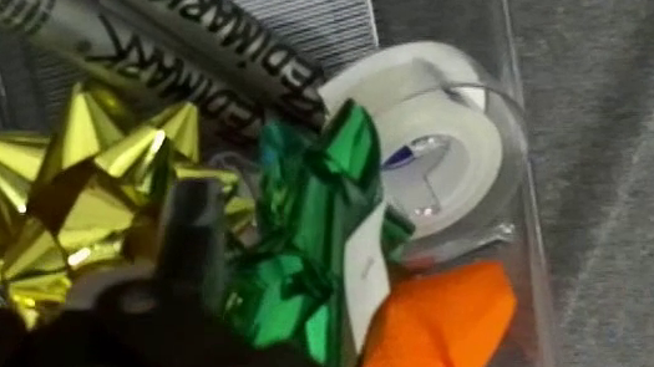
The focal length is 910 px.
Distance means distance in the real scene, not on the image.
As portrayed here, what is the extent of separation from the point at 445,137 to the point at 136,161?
8.1 cm

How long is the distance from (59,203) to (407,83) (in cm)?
9.3

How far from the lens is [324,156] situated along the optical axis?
19.6cm

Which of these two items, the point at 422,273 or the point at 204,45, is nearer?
the point at 204,45

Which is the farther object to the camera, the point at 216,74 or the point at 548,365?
the point at 548,365

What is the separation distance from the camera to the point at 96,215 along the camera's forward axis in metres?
0.184

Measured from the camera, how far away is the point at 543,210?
337 millimetres

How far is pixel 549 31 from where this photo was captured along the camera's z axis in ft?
1.050

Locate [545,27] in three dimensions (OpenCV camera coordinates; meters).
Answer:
(0.076, -0.055, 0.319)

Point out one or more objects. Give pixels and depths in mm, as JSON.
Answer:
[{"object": "tape roll", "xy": [434, 148], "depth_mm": 231}, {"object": "shiny green bow", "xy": [304, 265], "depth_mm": 181}, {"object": "gold bow", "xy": [79, 197], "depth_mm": 184}]

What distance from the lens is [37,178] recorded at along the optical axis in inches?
7.22

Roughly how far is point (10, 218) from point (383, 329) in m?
0.090

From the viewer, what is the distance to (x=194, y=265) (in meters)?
0.128

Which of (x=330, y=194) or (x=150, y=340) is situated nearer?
(x=150, y=340)

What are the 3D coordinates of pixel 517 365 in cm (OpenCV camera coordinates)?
(6.8, 6.5, 33.6)

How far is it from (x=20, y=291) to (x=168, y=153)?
40mm

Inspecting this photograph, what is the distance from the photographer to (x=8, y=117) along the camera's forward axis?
9.84 inches

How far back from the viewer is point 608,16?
0.329 metres
